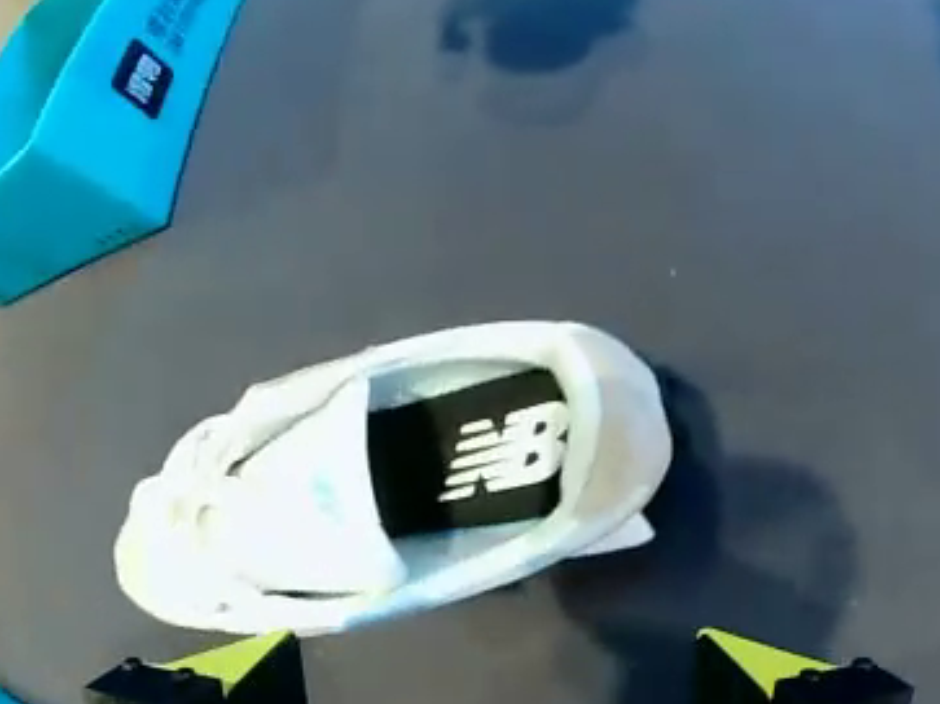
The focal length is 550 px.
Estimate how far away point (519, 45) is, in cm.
29.1
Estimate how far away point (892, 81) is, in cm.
23.3
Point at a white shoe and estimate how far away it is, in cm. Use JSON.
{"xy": [405, 477], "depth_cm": 22.7}
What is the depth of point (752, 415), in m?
0.236
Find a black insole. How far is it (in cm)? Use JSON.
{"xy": [480, 446], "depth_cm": 21.9}
